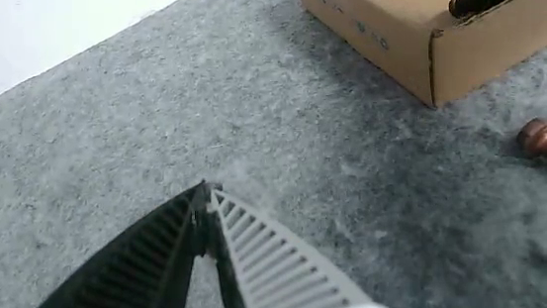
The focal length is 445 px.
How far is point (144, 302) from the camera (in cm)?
8.6
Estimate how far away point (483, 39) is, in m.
0.217
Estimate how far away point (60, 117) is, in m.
0.357
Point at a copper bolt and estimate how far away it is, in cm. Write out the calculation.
Pixel: (534, 137)
Opposite edges: (532, 120), (532, 157)
Size in the image = 157 - 120 = 37 px
Actual size ~ 1.7 cm
Distance = focal length * actual size / size in the image = 445 * 1.7 / 37 = 20.4 cm
